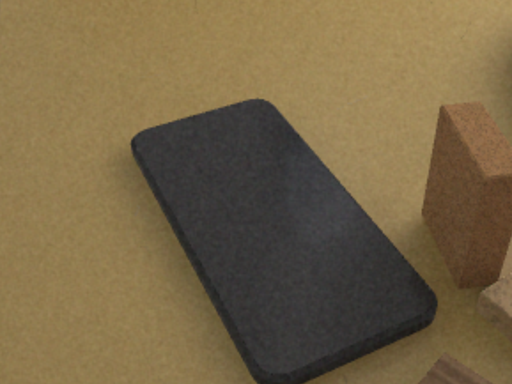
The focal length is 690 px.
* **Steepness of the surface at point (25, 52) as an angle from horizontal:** 0 deg
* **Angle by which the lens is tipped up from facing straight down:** 48 deg
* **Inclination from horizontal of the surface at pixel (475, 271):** 90 deg
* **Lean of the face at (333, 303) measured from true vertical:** 90 deg
